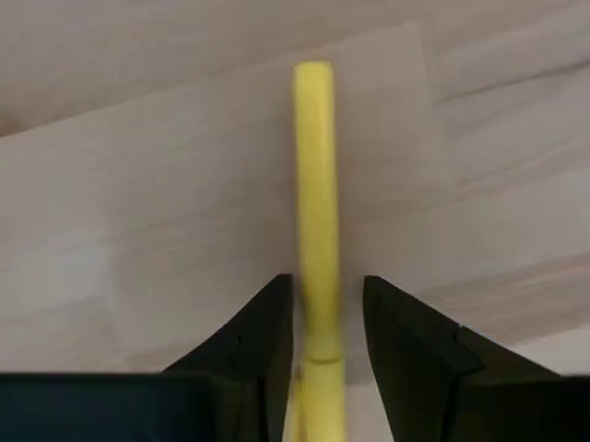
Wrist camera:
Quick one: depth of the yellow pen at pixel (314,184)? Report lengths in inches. The yellow pen at pixel (314,184) sits about 3.8 in away.
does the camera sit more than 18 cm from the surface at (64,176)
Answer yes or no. No
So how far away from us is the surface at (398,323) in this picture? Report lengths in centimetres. 7.8 cm.
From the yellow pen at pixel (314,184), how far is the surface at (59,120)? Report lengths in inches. I'd say 2.5 in.
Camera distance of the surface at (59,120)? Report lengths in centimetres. The depth is 9.6 cm.
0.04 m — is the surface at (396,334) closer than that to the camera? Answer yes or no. No
